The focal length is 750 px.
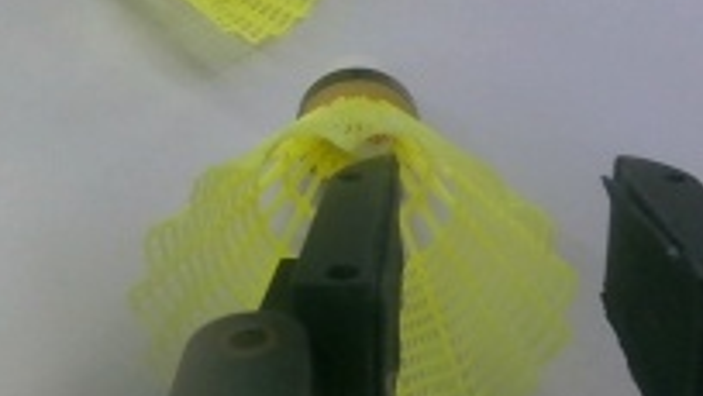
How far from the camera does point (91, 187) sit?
17.1 cm

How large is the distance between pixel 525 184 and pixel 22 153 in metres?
0.114

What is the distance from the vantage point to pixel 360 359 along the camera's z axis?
7.5 centimetres

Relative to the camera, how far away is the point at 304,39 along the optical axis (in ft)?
0.672

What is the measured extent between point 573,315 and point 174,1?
0.138 m

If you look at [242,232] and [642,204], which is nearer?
[642,204]

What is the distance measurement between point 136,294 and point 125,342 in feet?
0.034

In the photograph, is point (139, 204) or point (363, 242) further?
point (139, 204)

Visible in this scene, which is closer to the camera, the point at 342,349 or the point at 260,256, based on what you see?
the point at 342,349

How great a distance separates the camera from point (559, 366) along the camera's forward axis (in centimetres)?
14.4

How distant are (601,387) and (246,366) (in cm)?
9.6

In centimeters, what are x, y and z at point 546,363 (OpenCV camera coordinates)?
(3.8, 3.2, 14.4)

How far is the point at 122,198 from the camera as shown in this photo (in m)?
0.169

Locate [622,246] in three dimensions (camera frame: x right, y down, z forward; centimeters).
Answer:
(3.4, 0.6, 9.2)

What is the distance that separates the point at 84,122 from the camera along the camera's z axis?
0.183 meters

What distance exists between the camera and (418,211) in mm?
142

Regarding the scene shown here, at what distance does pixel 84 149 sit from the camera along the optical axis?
17.8cm

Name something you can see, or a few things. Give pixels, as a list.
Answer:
- yellow plastic mesh shuttlecock (470, 277)
